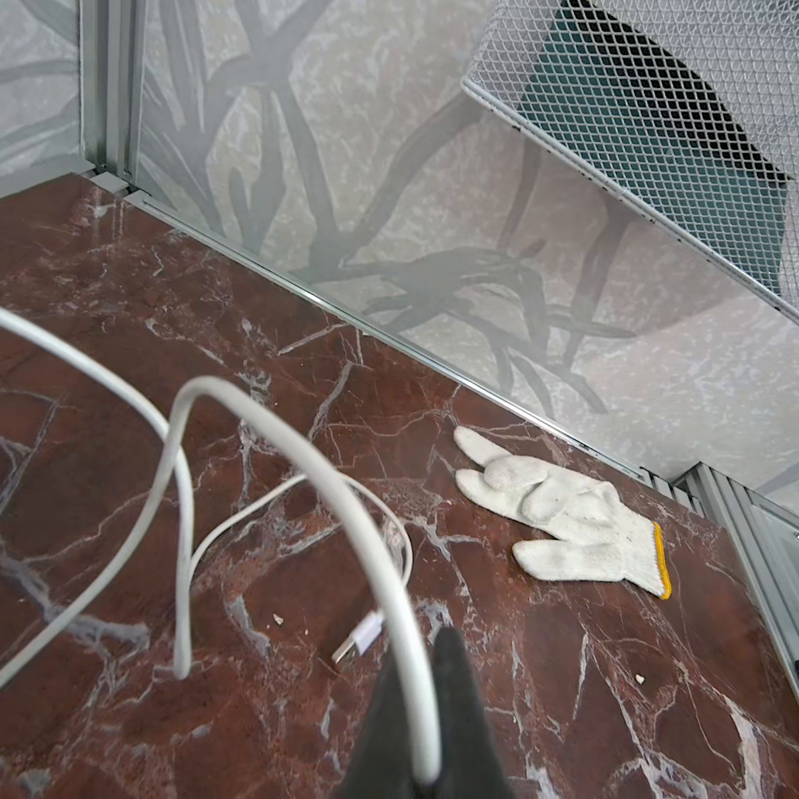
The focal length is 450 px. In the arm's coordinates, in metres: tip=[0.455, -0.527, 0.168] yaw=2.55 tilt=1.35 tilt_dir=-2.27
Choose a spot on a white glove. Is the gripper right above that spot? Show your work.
White glove: pixel (606, 547)
Where the gripper would land: (271, 794)
Offset right in the picture ~ 0.230 m
Offset up in the picture ~ 0.162 m
Picture right, in the arm's axes = (cos(yaw), sin(yaw)) = (cos(2.55), sin(2.55)) = (-0.830, 0.558)
Picture up, in the arm's axes = (-sin(yaw), cos(yaw)) = (-0.558, -0.830)
Move = offset right * picture right + offset up * picture up = 0.230 * (-0.830, 0.558) + 0.162 * (-0.558, -0.830) = (-0.281, -0.006) m
Goal = tip + move = (0.455, -0.527) + (-0.281, -0.006) = (0.174, -0.533) m
Distance to move = sqrt((-0.281)**2 + (-0.006)**2) = 0.281 m
Lined up (within 0.02 m)? 0.281 >= 0.02, so no
